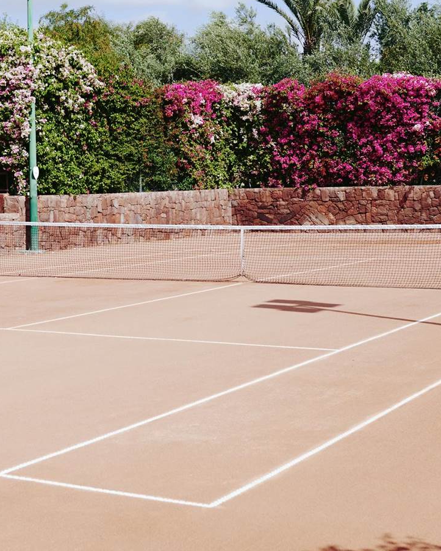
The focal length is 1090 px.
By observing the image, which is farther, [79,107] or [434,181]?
[434,181]

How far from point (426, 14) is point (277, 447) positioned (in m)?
37.5

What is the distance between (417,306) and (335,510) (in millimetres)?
8441

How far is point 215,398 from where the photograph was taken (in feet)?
26.8

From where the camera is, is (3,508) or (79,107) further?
(79,107)

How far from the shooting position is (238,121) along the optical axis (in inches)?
1222

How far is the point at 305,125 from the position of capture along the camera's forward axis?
1191 inches

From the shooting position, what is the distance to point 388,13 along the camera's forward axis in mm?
45190

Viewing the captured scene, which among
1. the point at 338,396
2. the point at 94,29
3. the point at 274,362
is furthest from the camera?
the point at 94,29

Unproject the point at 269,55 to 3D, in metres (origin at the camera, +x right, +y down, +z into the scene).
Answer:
(2.01, -8.81, 43.39)

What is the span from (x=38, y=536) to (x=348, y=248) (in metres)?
19.4

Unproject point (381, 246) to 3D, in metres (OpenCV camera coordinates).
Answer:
(3.61, -0.68, 24.99)

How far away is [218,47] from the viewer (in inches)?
1680

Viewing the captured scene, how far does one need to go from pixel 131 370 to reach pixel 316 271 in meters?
9.52

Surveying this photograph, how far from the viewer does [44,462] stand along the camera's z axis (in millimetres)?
6345

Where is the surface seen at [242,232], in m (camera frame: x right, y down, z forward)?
(0.35, -0.70, 17.61)

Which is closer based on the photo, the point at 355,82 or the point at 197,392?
the point at 197,392

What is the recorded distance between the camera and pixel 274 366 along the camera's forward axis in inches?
374

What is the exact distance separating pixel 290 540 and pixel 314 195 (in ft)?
82.3

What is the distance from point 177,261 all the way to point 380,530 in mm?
16215

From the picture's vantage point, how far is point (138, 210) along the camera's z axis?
26.6 metres

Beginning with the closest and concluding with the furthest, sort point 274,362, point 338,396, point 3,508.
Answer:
1. point 3,508
2. point 338,396
3. point 274,362

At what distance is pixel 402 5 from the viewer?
45.7m
